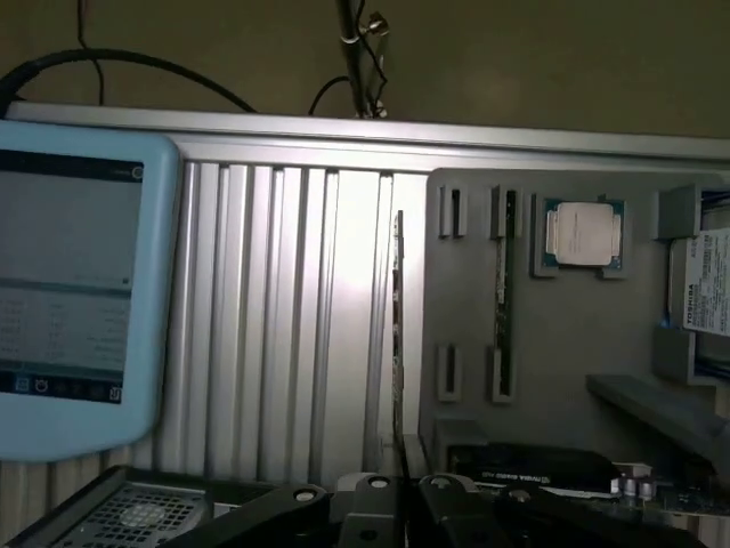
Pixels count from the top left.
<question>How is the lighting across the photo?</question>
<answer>Dim overall, with a bright glare on the metal in the middle</answer>
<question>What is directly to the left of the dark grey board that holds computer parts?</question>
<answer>The ribbed metal surface, with a thin stick held upright in front of it</answer>
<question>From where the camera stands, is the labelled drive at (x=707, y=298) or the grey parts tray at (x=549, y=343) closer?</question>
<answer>The labelled drive.</answer>
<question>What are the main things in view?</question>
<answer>A screen in a light blue frame, a ribbed metal table, a grey parts holder, a processor, a memory stick, a Toshiba drive, cables and a gripper</answer>
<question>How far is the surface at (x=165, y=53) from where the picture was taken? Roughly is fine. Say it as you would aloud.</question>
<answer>One hundred nineteen centimetres.</answer>
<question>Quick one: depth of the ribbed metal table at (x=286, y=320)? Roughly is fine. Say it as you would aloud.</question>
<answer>Thirty-three centimetres.</answer>
